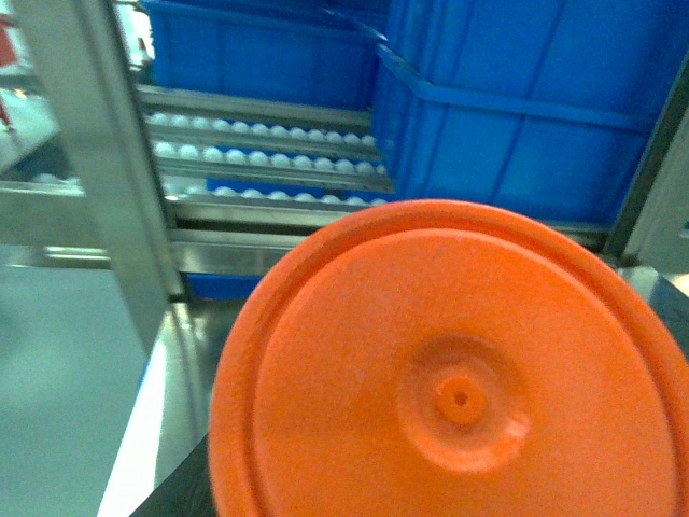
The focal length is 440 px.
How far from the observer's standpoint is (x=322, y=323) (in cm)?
7.7

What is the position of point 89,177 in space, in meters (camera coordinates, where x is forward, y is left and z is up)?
(0.407, 0.252, 0.086)

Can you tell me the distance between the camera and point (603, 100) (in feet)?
1.785

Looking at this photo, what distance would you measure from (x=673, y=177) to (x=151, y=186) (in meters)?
0.594

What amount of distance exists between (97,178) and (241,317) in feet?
1.351

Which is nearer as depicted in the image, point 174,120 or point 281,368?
point 281,368

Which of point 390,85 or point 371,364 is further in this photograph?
point 390,85

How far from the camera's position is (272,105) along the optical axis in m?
0.895

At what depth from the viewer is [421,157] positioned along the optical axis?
572 millimetres

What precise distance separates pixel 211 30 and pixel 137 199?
1.891 feet

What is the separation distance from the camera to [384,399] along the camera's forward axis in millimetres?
76

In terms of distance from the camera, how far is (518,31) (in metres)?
0.497

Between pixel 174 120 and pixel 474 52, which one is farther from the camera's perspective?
pixel 174 120

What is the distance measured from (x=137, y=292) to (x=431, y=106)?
41.4cm

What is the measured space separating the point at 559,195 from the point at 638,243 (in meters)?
0.121

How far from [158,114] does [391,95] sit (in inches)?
17.80

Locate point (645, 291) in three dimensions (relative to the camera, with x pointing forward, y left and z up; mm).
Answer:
(539, -367, -30)

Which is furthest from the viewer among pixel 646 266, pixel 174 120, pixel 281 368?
pixel 174 120

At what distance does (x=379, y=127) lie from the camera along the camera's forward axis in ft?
2.513

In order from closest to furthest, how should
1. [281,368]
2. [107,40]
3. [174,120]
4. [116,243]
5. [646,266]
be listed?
[281,368] < [107,40] < [116,243] < [646,266] < [174,120]

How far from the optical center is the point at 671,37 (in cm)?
50.2

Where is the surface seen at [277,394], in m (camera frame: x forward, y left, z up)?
(0.073, 0.013, -0.022)

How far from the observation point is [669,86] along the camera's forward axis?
0.531 metres
